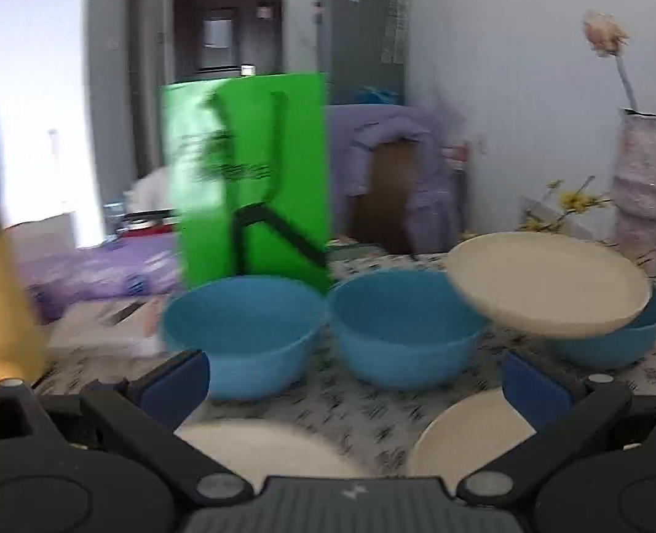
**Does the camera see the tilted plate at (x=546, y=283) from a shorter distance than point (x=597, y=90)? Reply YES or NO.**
YES

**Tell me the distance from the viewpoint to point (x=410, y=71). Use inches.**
Depth: 107.1 inches.

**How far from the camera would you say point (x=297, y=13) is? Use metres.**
Depth: 4.066 metres.

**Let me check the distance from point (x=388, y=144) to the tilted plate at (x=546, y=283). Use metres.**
I get 0.815 metres.

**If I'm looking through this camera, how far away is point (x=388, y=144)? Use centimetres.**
Maybe 112.0 centimetres.

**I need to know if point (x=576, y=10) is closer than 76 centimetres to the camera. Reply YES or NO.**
NO

